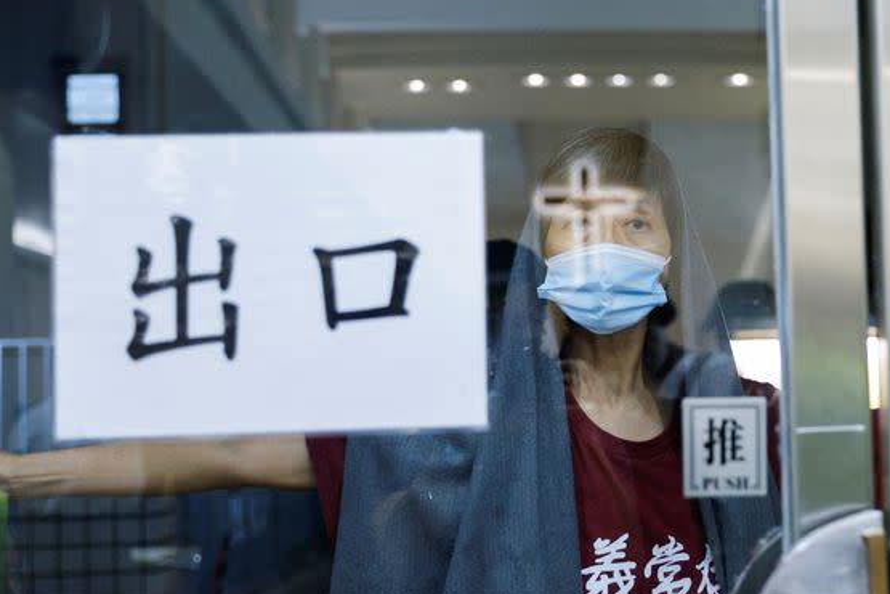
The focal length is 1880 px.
camera to the blue surgical mask seen at (605,284) distance pls
Roughly is fine. Approx. 2.0 m.
